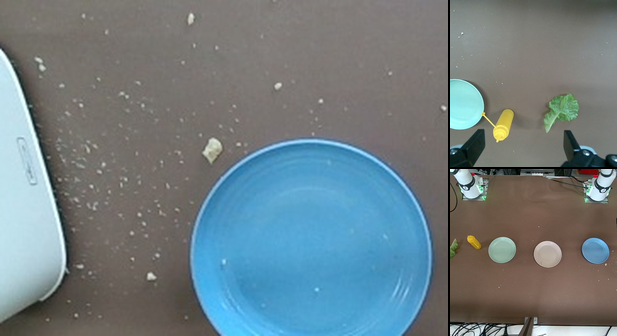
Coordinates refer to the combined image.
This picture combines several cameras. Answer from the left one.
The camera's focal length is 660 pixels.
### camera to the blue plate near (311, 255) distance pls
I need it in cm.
Approx. 54.8 centimeters.

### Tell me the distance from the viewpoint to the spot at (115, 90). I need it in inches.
Approx. 22.3 inches.

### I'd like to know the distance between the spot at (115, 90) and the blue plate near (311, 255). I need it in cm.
Approx. 21.0 centimeters.

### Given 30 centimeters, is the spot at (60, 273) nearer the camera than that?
Nope.

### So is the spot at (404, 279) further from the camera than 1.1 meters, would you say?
Nope.

